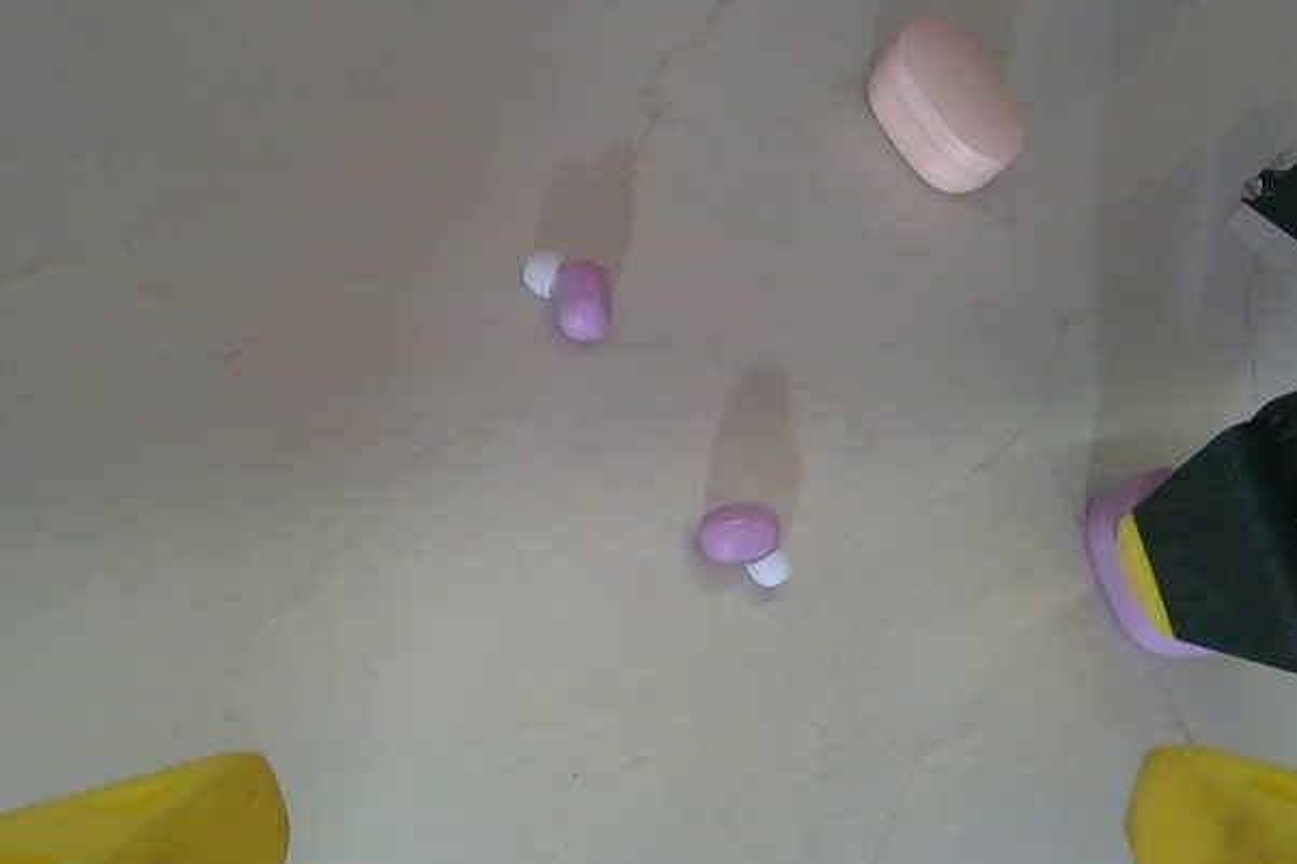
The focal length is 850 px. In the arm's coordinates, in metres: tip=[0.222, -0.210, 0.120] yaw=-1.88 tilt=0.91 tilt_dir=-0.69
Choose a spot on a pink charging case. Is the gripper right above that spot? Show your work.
Pink charging case: at (944, 108)
Spot straight below the gripper: (500, 803)
Error right in the image ≈ 0.125 m
Error up in the image ≈ 0.214 m
Image right, in the arm's axes = (cos(yaw), sin(yaw)) = (cos(-1.88), sin(-1.88)) = (-0.304, -0.953)
Image up, in the arm's axes = (-sin(yaw), cos(yaw)) = (0.953, -0.304)
Move = error right × image right + error up × image up = 0.125 × (-0.304, -0.953) + 0.214 × (0.953, -0.304) = (0.166, -0.184) m
Target = tip + move = (0.222, -0.210) + (0.166, -0.184) = (0.388, -0.394) m
Distance to move = √(0.166² + (-0.184)²) = 0.248 m
Lined up (within 0.02 m)? 0.248 ≥ 0.02, so no
